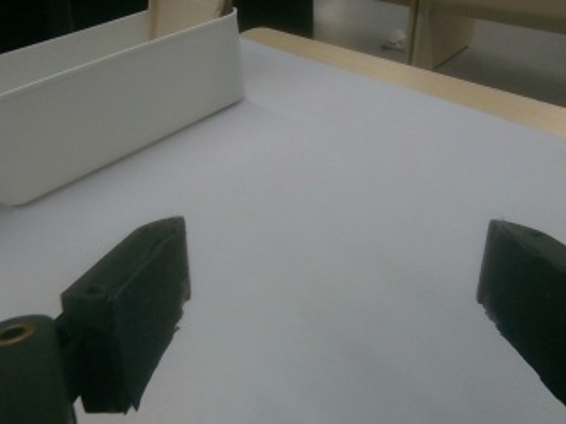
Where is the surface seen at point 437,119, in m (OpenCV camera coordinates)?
(0.154, -0.092, 0.375)

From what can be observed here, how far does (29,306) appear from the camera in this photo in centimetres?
26.3

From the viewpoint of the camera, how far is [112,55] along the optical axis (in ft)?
1.06

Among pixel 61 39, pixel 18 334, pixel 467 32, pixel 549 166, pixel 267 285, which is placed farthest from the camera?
pixel 467 32

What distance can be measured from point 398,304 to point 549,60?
2244 millimetres

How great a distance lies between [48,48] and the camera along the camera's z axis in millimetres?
407

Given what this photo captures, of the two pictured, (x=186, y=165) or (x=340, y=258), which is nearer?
(x=340, y=258)

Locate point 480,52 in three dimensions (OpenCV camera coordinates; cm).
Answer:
(106.8, -86.7, 202.8)

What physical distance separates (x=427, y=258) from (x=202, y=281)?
15.2 centimetres

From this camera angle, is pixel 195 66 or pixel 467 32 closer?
pixel 195 66

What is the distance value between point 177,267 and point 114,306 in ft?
0.08

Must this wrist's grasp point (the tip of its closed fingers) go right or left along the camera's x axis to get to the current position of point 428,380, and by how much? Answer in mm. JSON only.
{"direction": "right", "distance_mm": 63}

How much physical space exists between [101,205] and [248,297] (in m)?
0.17

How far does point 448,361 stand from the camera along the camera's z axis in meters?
0.20

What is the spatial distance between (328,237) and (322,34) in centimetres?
237.3

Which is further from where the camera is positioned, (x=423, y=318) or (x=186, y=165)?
(x=186, y=165)

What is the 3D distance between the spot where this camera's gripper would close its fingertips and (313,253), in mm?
159

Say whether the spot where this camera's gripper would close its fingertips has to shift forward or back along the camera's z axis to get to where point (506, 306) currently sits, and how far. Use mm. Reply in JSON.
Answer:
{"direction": "back", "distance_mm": 26}

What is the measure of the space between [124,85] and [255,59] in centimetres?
22.6

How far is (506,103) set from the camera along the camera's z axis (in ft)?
1.38

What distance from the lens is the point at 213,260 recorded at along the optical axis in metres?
0.28

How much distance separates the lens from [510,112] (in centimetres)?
40.6

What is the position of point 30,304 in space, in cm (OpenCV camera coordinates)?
(-16.9, 6.3, 26.4)

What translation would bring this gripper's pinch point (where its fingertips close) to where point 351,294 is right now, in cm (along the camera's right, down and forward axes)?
(3.0, 4.6, 13.0)

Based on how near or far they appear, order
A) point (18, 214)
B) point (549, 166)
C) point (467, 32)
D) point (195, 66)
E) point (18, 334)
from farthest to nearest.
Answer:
point (467, 32) → point (195, 66) → point (18, 214) → point (549, 166) → point (18, 334)

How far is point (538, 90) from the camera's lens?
5.515 ft

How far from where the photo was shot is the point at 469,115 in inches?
14.72
